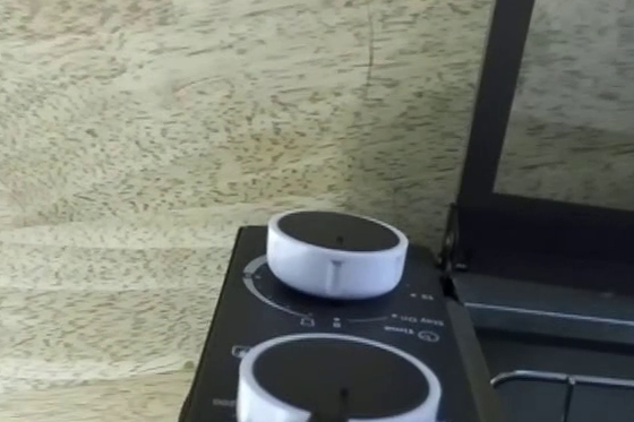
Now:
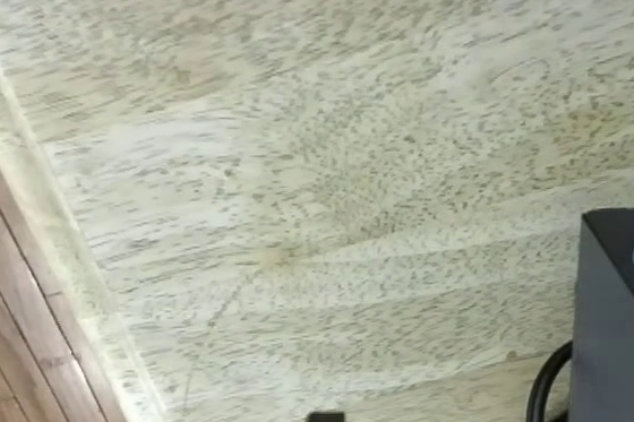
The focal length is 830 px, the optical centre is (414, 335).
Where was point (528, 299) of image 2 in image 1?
[207, 311]
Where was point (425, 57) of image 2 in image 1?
[110, 56]
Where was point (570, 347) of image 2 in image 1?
hidden
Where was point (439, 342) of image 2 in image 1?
[114, 340]
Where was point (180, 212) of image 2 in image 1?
out of view
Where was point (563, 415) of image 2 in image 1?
out of view
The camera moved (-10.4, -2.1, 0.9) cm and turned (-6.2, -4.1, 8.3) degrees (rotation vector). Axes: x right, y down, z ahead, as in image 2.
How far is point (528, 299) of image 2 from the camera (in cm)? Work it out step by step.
Same point in image 1: (207, 311)
Lens distortion: small
With the camera's turn undone = (207, 311) rotated by (6.2, 4.1, -8.3) degrees = (260, 248)
Disparity in x = 260 - 528 = -268 px
Pixels from centre = 260 - 414 = -154 px
Depth = (focal length × move right - pixels from centre × move ahead) / disparity = (830 × (-10.4) - (-154) × 0.9) / (-268) = (-8632 - (-138.6)) / (-268) = -8493.4 / (-268) = 31.7 cm
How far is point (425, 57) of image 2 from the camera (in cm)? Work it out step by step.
Same point in image 1: (110, 56)
Lens distortion: small
With the camera's turn undone = (110, 56) rotated by (6.2, 4.1, -8.3) degrees = (121, 5)
Disparity in x = 121 - 425 = -304 px
Pixels from centre = 121 - 414 = -293 px
Depth = (focal length × move right - pixels from centre × move ahead) / disparity = (830 × (-10.4) - (-293) × 0.9) / (-304) = (-8632 - (-263.7)) / (-304) = -8368.3 / (-304) = 27.5 cm
